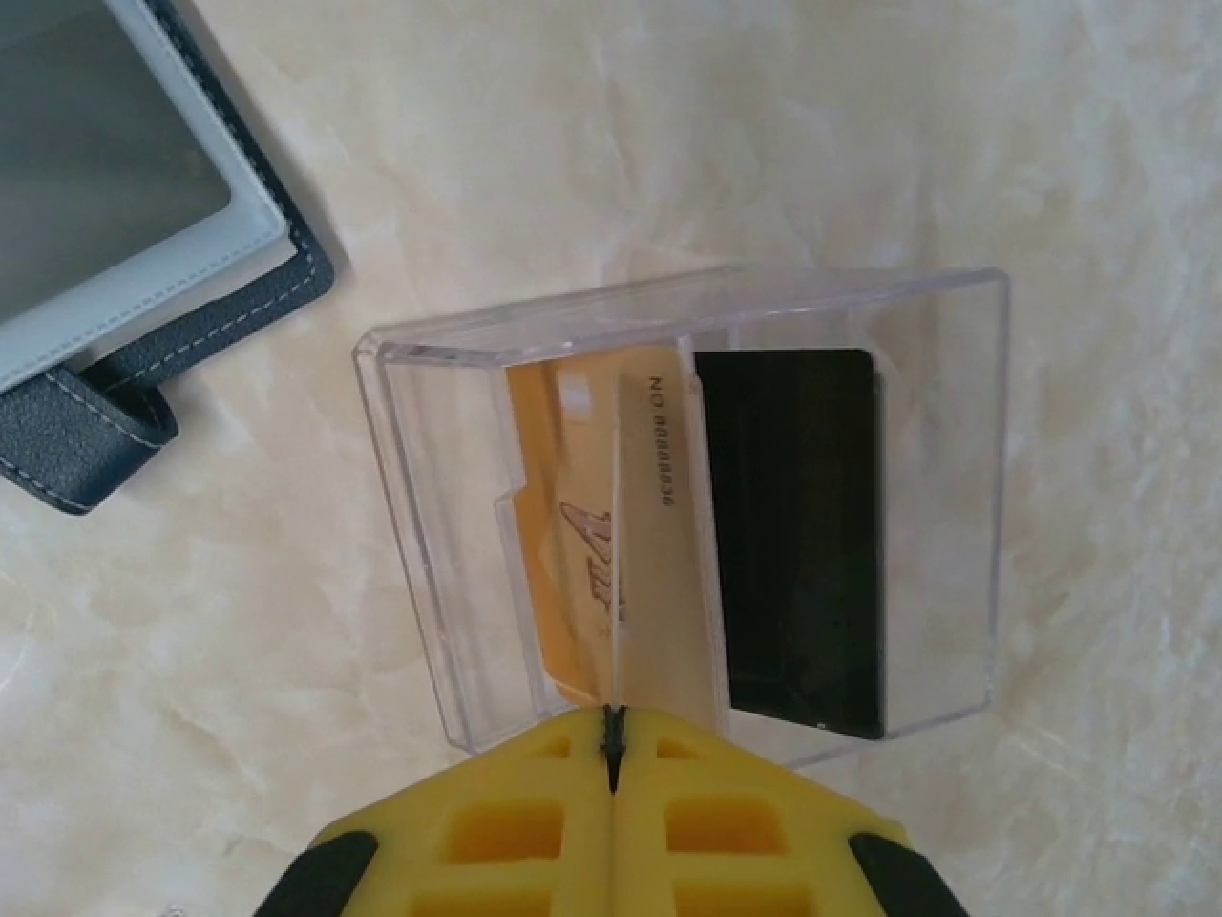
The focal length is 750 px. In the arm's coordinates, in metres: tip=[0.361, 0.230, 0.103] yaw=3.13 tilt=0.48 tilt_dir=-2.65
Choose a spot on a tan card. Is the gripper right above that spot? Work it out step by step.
Tan card: pixel (642, 575)
Spot straight below the gripper: (448, 536)
Offset right in the picture ≈ 0.029 m
Offset up in the picture ≈ 0.000 m
Picture right, in the arm's axes = (cos(yaw), sin(yaw)) = (cos(3.13), sin(3.13)) = (-1.000, 0.012)
Picture up, in the arm's axes = (-sin(yaw), cos(yaw)) = (-0.012, -1.000)
Move = offset right × picture right + offset up × picture up = 0.029 × (-1.000, 0.012) + 0.000 × (-0.012, -1.000) = (-0.029, 0.000) m
New position = tip + move = (0.361, 0.230) + (-0.029, 0.000) = (0.332, 0.230) m
Length of the move = √((-0.029)² + 0.000²) = 0.029 m
Lined up (within 0.02 m)? 0.029 ≥ 0.02, so no
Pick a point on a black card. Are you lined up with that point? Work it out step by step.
Black card: pixel (802, 535)
Spot straight below the gripper: (448, 536)
Offset right in the picture ≈ 0.062 m
Offset up in the picture ≈ 0.007 m
Picture right, in the arm's axes = (cos(yaw), sin(yaw)) = (cos(3.13), sin(3.13)) = (-1.000, 0.012)
Picture up, in the arm's axes = (-sin(yaw), cos(yaw)) = (-0.012, -1.000)
Move = offset right × picture right + offset up × picture up = 0.062 × (-1.000, 0.012) + 0.007 × (-0.012, -1.000) = (-0.062, -0.006) m
New position = tip + move = (0.361, 0.230) + (-0.062, -0.006) = (0.299, 0.224) m
Length of the move = √((-0.062)² + (-0.006)²) = 0.062 m
Lined up (within 0.02 m)? 0.062 ≥ 0.02, so no
